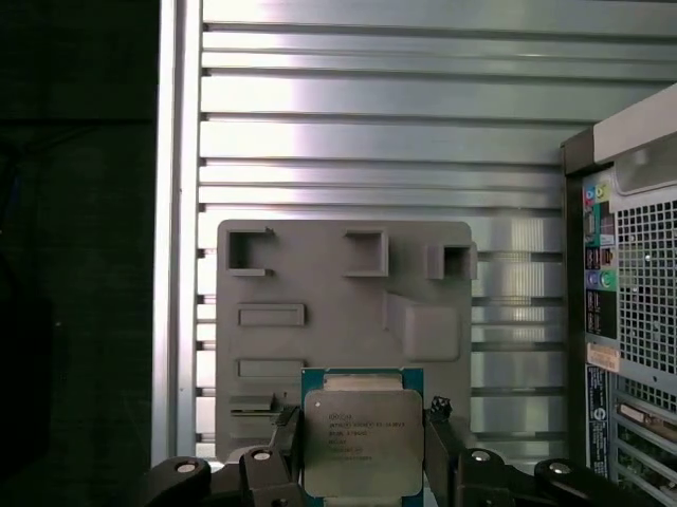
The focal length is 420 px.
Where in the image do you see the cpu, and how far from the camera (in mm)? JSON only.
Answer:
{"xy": [361, 432], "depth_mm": 149}

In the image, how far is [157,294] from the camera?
0.36m

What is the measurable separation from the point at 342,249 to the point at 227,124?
14.9 centimetres

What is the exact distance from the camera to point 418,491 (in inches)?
5.87

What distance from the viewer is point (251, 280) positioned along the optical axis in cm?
35.8

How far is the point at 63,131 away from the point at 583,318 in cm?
135.6

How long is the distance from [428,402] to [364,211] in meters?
0.17

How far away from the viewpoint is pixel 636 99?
14.72 inches

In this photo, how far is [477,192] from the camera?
14.61 inches

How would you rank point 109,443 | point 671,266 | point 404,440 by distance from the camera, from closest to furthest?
point 404,440 → point 671,266 → point 109,443

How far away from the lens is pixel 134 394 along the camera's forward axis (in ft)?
3.88

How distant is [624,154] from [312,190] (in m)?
0.24

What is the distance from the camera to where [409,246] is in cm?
36.2

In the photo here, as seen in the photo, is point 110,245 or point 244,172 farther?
point 110,245

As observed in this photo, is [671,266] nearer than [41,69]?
Yes

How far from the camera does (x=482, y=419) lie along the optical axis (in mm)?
368

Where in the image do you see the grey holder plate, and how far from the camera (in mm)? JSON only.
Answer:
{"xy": [340, 317], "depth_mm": 359}

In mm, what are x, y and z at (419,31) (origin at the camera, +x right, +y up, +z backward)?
(73, 204, -371)

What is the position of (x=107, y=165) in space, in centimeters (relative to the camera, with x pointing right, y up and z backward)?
(-66.1, 27.1, -119.7)
